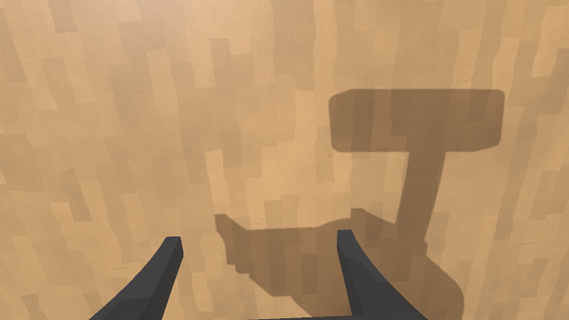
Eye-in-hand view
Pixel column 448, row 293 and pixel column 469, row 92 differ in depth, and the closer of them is pixel column 469, row 92.
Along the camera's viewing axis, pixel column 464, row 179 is 16.2cm out.
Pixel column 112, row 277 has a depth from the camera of 17.8cm.
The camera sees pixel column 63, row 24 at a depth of 13.0cm.
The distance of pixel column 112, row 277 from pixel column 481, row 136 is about 19.7cm.
